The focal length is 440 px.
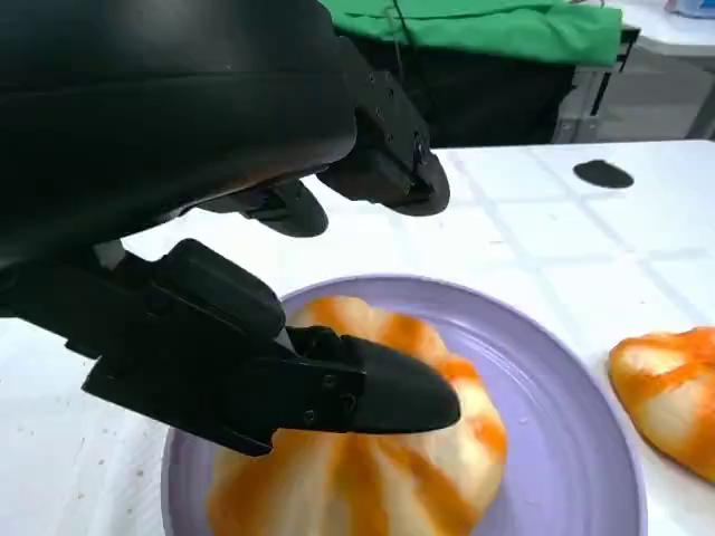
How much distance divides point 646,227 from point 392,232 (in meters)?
0.22

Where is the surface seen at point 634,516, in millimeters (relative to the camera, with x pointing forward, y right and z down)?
(166, 103, 95)

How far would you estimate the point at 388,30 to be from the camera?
0.60m

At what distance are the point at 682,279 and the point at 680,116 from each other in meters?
1.70

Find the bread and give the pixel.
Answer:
(369, 468)

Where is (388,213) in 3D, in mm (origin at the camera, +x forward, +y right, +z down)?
(387, 22, -49)

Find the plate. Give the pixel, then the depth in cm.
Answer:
[558, 380], 22.7 cm

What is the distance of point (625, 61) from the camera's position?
2.229 feet

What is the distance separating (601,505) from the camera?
178mm

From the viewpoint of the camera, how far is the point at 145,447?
0.21 metres

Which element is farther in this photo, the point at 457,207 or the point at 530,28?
the point at 530,28

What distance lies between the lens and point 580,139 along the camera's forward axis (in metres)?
0.75

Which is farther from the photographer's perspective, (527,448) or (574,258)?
(574,258)

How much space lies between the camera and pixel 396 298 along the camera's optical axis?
0.27 metres

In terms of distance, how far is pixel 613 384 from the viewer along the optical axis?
236 mm

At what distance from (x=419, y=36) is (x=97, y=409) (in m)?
0.60

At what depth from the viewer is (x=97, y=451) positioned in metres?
0.21

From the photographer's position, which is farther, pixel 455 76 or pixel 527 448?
pixel 455 76

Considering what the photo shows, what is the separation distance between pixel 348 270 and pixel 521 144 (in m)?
0.53
